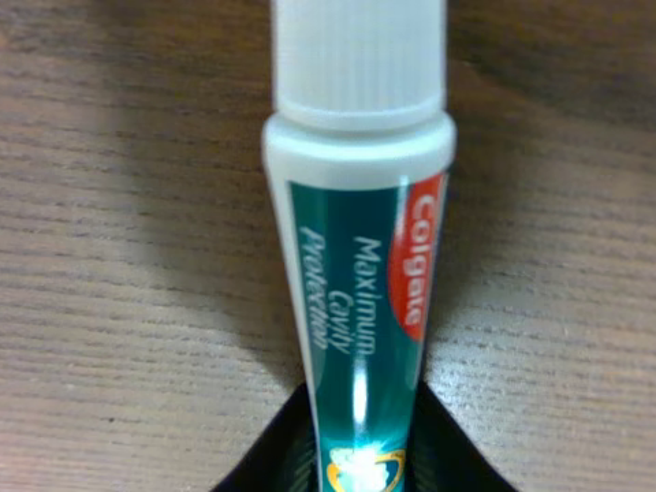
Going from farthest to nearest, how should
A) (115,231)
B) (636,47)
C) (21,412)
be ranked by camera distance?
1. (21,412)
2. (115,231)
3. (636,47)

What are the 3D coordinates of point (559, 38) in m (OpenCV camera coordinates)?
(0.032, -0.029, 0.059)

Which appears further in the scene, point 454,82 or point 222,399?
point 222,399

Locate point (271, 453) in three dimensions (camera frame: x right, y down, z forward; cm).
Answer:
(-0.8, 3.0, 6.4)

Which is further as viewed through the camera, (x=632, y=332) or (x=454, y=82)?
(x=632, y=332)

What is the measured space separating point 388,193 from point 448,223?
0.85 inches

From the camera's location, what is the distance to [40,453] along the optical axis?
0.370 feet

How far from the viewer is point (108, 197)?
76mm

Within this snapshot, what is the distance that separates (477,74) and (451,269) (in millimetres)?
34

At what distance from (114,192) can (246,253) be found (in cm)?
2.4

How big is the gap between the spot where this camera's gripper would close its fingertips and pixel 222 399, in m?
0.028

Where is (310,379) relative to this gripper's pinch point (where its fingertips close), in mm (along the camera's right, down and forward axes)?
(-7, -11, -19)

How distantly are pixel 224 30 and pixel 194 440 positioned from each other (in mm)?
91

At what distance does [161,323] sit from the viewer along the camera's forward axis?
89 mm

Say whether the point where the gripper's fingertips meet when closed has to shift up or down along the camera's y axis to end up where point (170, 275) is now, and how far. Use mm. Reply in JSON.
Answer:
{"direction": "up", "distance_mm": 28}

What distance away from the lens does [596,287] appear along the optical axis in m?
0.079

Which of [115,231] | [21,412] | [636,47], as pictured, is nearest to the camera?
[636,47]

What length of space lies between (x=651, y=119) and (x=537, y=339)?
0.045m

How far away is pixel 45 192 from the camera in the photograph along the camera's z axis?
0.251ft

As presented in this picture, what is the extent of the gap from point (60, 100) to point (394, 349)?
63 millimetres

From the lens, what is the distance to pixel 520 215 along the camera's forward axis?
0.240 feet

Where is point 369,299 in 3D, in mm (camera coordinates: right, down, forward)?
(6, 8, 64)

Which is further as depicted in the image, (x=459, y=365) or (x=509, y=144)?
(x=459, y=365)

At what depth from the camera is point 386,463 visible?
0.260 feet

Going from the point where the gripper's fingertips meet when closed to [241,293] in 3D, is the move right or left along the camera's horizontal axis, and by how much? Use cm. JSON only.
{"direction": "left", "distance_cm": 2.1}

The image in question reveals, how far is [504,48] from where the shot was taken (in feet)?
0.199

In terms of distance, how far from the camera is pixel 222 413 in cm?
10.2
